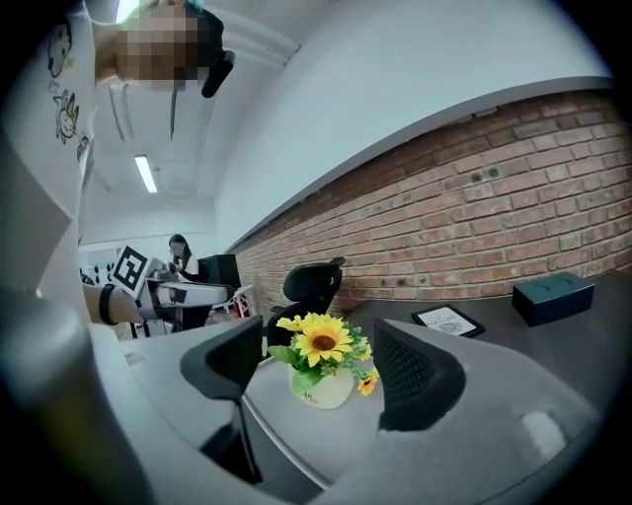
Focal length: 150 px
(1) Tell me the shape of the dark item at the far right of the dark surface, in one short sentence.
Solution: It is a rectangular box shape.
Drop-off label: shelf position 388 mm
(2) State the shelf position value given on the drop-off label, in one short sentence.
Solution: The shelf position is 388 mm.
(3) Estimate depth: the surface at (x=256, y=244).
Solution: approx. 170.6 centimeters
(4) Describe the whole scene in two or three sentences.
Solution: A wide, fisheye view shows a gripper with two black fingers on either side of a white pot of yellow flowers. Behind it, a dark surface holds a dark box and a flat black-framed item in front of a brick wall. On the left are a person leaning in close, with the face pixelated, and another person farther back in a bright room.
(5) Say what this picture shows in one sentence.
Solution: The picture shows a gripper reaching toward a potted bunch of yellow flowers in an indoor room with a brick wall and people in the background.
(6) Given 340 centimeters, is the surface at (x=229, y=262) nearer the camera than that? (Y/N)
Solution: Y
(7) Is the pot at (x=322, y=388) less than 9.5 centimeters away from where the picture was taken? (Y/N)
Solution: N
